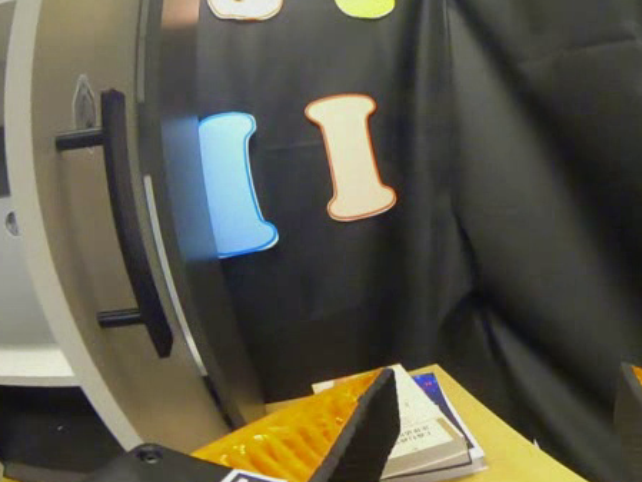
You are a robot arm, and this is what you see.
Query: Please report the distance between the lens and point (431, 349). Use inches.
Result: 44 inches
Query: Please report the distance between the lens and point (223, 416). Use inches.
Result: 19 inches
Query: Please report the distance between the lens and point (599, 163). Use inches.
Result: 27 inches
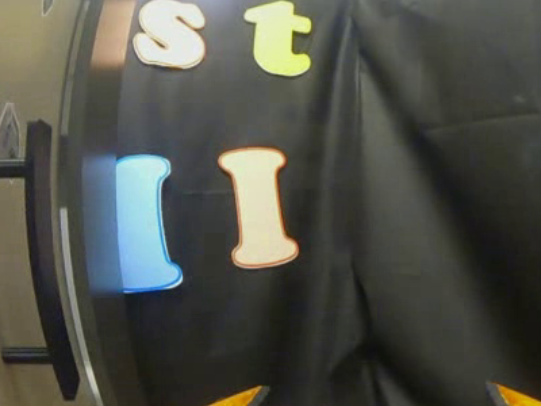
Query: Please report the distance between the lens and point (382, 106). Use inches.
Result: 42 inches
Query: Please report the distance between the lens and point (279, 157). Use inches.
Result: 43 inches
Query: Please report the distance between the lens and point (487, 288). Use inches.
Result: 30 inches
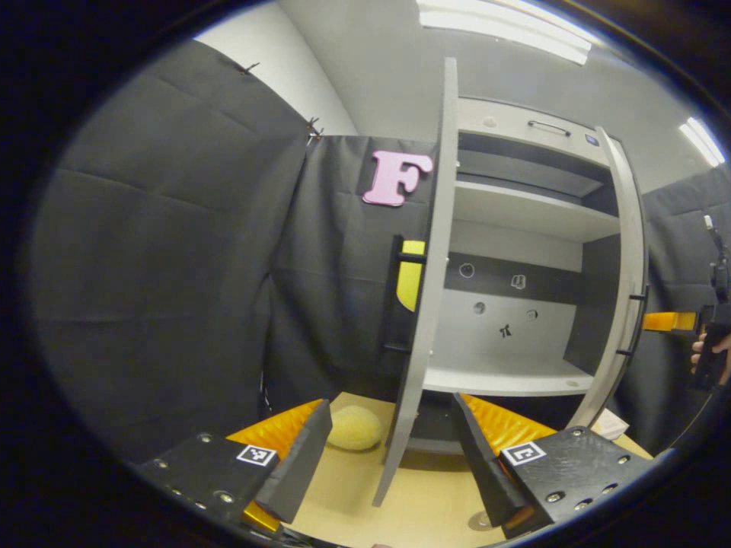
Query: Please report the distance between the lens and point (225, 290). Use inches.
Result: 31 inches
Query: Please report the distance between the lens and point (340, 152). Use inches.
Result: 42 inches
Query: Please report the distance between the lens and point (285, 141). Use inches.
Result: 38 inches
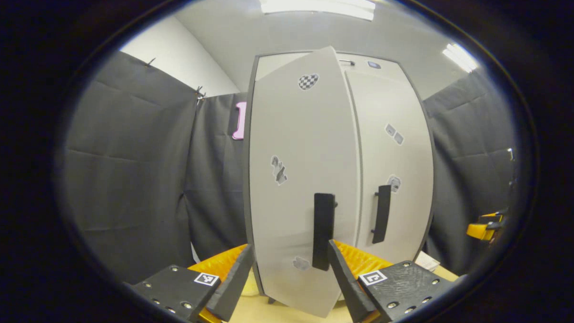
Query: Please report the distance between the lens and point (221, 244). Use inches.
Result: 31 inches
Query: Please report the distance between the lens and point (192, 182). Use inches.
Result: 34 inches
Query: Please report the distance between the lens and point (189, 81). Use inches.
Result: 48 inches
